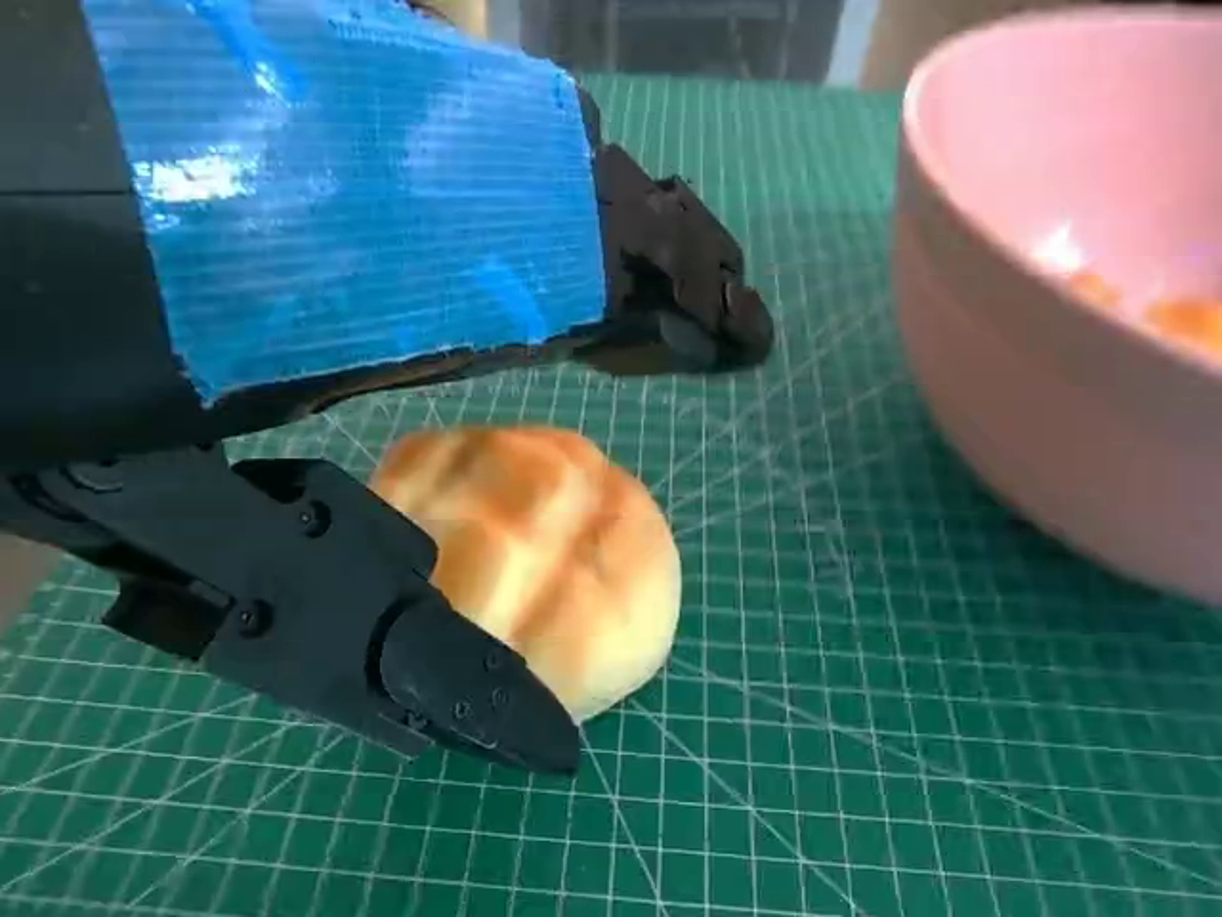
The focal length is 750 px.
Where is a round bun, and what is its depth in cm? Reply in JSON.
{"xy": [539, 558], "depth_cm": 14.7}
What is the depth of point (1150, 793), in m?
0.163
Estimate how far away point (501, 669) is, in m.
0.103
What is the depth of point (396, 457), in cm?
16.7
